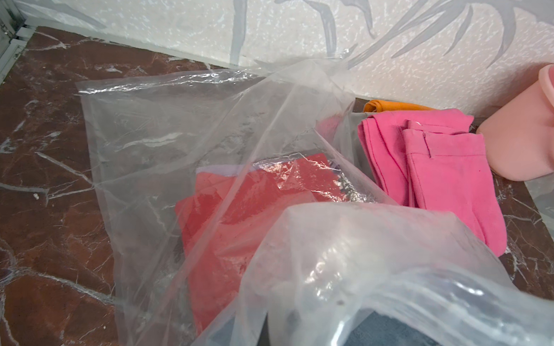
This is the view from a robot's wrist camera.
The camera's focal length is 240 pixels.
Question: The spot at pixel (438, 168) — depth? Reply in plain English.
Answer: Seen from the camera, the spot at pixel (438, 168) lies at a depth of 15.6 inches.

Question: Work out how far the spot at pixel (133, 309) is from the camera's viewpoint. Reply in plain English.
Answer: Measured from the camera, the spot at pixel (133, 309) is 11.2 inches away.

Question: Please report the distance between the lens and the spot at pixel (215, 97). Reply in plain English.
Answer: The distance from the camera to the spot at pixel (215, 97) comes out to 17.9 inches.

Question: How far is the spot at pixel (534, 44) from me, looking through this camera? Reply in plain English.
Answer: The camera sees the spot at pixel (534, 44) at a depth of 19.9 inches.

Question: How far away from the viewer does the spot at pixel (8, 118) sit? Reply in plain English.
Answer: Measured from the camera, the spot at pixel (8, 118) is 13.5 inches away.

